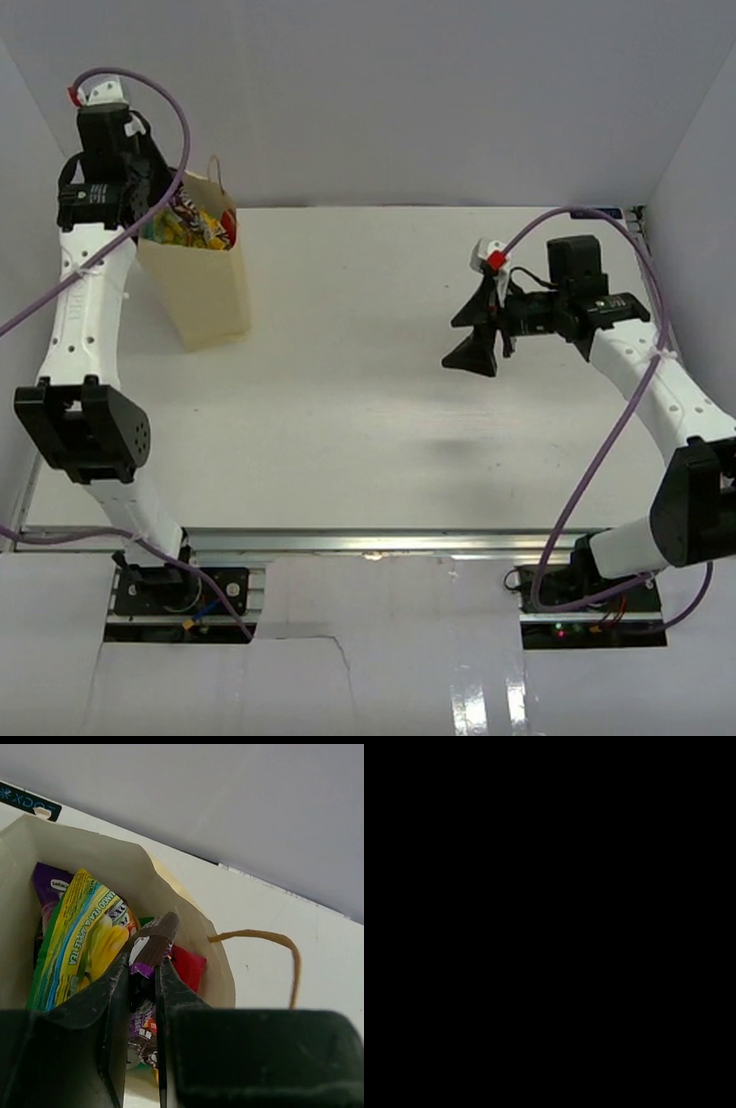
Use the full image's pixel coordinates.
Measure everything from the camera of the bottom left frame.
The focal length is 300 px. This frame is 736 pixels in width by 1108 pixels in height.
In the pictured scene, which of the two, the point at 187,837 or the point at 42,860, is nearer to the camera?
the point at 42,860

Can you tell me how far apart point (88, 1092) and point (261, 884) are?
575 mm

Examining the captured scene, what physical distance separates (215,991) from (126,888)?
0.119 m

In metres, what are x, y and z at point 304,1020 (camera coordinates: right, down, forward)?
(0.014, 0.011, 0.035)

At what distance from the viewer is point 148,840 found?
1.751 feet

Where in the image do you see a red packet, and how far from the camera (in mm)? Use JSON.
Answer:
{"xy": [188, 966], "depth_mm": 268}

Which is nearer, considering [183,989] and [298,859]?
[183,989]

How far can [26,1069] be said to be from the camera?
0.116 ft

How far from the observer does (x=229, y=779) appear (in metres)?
0.392

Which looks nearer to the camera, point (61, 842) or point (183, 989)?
point (183, 989)

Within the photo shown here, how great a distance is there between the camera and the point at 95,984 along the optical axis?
0.100 metres

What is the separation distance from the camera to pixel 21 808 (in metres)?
0.467

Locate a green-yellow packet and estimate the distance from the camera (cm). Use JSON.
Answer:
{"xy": [82, 934], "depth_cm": 20.9}

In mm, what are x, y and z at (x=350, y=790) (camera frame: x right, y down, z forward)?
(201, -162, 373)

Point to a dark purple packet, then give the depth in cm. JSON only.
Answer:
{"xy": [154, 943], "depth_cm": 14.2}

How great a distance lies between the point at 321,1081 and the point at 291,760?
0.393 m

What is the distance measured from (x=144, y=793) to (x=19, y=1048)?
0.463 metres

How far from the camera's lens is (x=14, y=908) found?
0.254 meters

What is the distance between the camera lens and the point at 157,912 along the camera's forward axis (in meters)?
0.268

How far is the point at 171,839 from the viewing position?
541 mm
